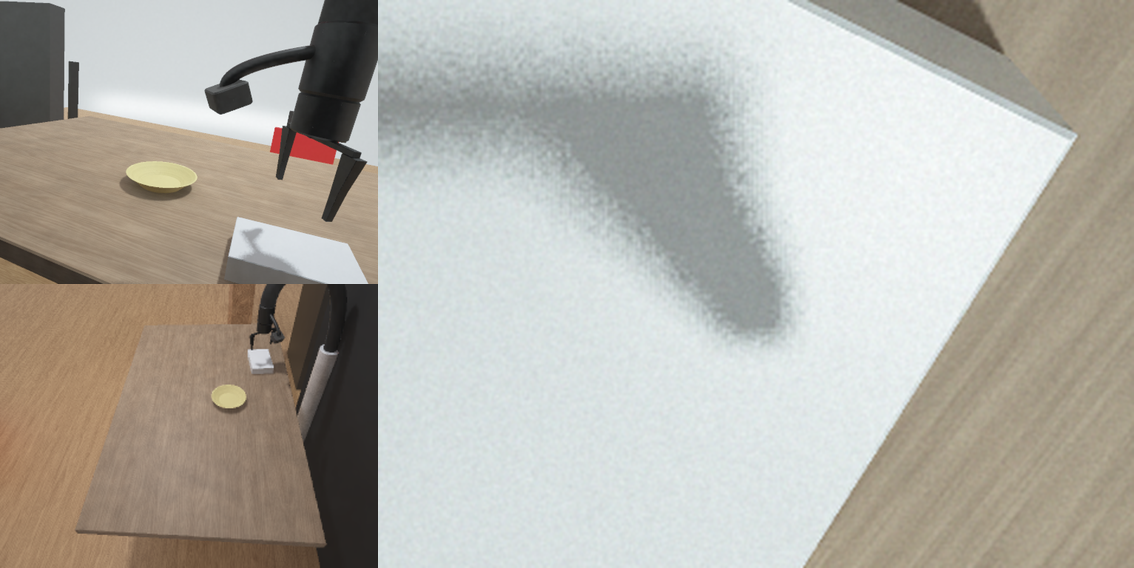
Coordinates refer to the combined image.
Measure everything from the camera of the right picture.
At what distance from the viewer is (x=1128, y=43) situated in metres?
0.202

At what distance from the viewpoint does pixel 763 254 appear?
17.4 centimetres

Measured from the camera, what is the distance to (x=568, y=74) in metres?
0.163

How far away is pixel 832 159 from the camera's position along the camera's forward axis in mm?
170

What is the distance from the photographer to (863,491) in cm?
22.5

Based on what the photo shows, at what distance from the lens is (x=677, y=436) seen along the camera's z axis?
7.15 inches

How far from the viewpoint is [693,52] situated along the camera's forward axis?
16.4 centimetres

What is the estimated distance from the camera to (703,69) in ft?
0.539
